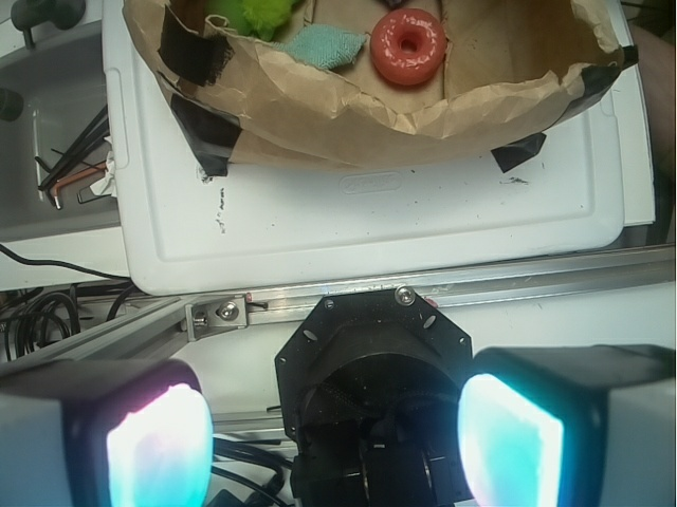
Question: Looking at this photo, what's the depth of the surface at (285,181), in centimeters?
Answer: 27.1 cm

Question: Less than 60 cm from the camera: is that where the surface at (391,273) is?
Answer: Yes

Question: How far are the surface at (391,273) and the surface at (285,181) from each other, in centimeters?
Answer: 10.9 cm

